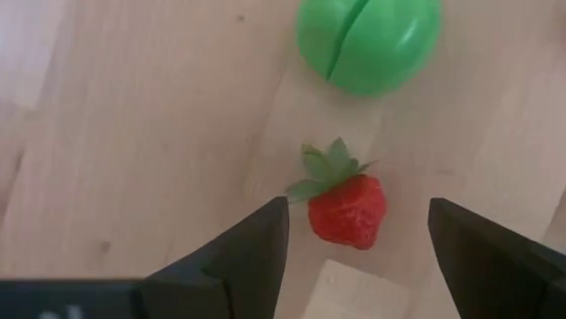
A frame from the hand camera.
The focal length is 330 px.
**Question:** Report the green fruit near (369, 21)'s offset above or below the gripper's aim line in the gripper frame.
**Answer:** 60 mm up

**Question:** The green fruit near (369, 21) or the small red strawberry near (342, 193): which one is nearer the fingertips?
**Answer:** the small red strawberry

